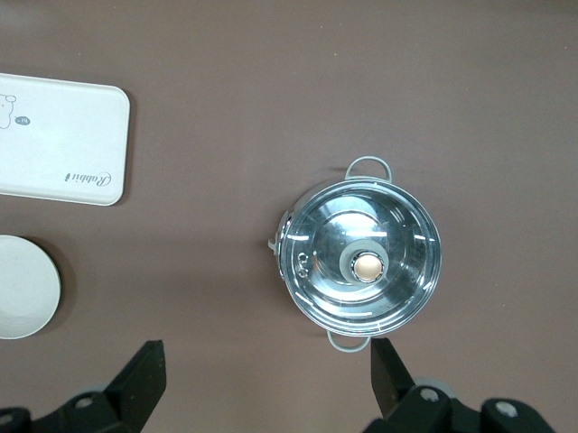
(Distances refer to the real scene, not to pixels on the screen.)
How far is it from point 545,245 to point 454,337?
0.802 ft

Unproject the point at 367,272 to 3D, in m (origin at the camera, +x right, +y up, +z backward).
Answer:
(0.104, -0.076, -0.481)

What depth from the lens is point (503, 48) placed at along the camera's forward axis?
63.1 centimetres

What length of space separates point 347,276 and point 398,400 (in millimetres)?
389

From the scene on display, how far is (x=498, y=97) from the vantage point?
0.638 metres

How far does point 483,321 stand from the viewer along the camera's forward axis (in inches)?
26.33

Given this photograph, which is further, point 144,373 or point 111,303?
point 111,303

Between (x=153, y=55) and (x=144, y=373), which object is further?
(x=153, y=55)

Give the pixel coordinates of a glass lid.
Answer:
(361, 264)

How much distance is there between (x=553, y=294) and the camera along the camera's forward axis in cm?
66.3

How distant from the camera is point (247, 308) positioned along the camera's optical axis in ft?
2.203

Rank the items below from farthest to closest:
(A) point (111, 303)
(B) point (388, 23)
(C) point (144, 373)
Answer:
(A) point (111, 303)
(B) point (388, 23)
(C) point (144, 373)

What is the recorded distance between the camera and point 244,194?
2.151ft

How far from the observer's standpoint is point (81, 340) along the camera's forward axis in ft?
2.227

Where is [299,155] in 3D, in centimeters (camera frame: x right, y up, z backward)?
(1.5, 11.6, -65.0)

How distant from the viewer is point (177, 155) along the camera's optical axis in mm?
652

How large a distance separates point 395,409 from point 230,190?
0.581 metres

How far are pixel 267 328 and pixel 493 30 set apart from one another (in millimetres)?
694
